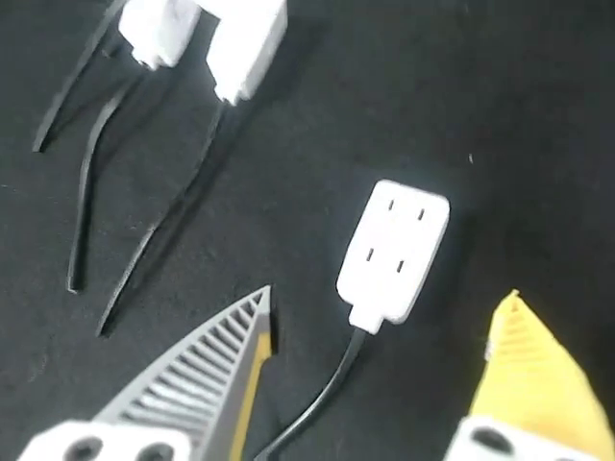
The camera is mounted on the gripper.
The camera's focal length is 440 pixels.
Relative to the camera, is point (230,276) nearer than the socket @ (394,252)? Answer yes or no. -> no
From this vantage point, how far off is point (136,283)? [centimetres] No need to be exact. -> about 20 centimetres
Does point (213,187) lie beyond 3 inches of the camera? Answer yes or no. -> yes
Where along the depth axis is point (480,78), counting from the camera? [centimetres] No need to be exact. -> about 18 centimetres
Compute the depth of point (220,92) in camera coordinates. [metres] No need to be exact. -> about 0.21 metres
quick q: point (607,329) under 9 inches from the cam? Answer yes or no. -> yes
